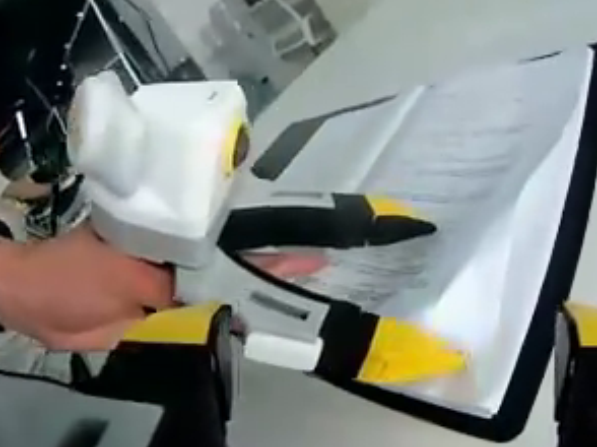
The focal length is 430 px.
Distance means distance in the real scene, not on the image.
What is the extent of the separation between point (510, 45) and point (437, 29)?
20.3cm

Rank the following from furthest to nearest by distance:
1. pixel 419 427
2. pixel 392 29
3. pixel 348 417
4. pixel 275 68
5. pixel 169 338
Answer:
pixel 275 68 > pixel 392 29 > pixel 348 417 > pixel 419 427 > pixel 169 338

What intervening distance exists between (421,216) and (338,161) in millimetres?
172

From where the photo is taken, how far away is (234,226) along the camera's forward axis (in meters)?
0.23

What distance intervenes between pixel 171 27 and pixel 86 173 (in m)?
4.54

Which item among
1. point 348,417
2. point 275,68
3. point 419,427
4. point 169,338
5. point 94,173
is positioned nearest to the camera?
point 169,338

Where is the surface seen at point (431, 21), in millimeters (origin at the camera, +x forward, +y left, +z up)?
(601, -207, 318)

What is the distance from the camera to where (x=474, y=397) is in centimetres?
17.1

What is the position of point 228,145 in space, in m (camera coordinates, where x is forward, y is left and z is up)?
(0.175, 0.029, 0.031)

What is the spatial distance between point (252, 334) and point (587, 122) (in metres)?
0.24

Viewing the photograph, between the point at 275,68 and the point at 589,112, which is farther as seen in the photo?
the point at 275,68

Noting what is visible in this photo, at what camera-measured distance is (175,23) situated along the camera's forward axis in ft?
13.34

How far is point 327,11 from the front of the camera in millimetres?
2851

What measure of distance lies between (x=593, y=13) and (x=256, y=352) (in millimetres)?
418

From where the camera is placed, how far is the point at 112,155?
0.15 metres

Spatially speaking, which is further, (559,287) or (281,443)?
(281,443)

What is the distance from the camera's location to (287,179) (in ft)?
1.65

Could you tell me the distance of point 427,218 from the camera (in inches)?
10.91

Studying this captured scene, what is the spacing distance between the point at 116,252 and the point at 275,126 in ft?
1.84

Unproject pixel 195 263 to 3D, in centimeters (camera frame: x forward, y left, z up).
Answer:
(18.3, 4.4, -1.8)

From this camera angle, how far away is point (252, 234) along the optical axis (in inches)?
9.36

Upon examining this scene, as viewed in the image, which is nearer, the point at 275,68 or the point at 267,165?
the point at 267,165

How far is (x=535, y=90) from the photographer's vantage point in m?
0.29
